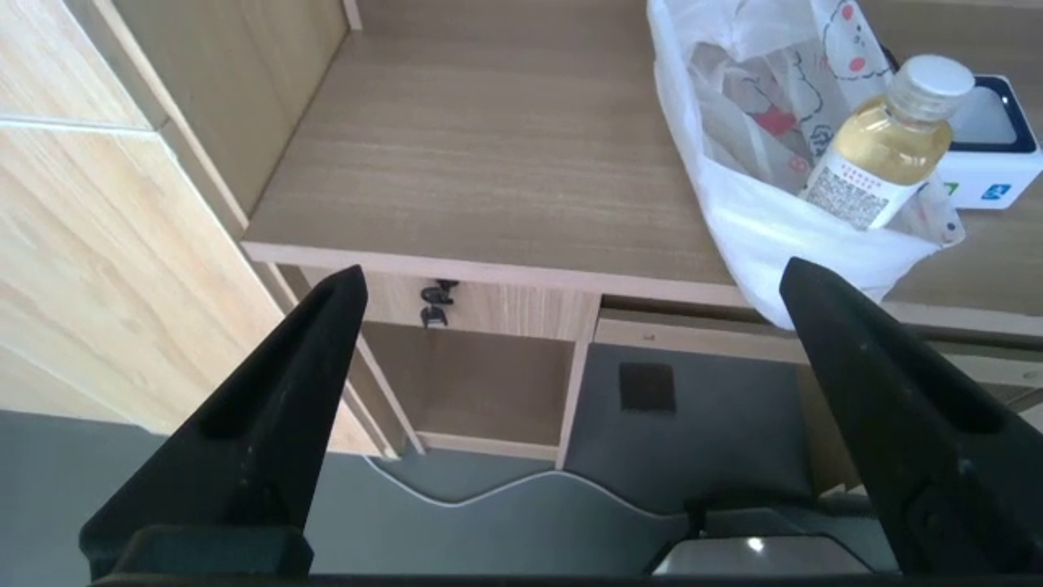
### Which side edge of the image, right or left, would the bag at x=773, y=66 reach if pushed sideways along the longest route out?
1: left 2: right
1: left

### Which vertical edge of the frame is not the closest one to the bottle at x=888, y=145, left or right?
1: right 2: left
2: left

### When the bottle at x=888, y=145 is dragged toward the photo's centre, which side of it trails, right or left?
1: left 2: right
2: right

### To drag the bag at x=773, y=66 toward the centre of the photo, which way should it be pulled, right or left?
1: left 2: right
1: left

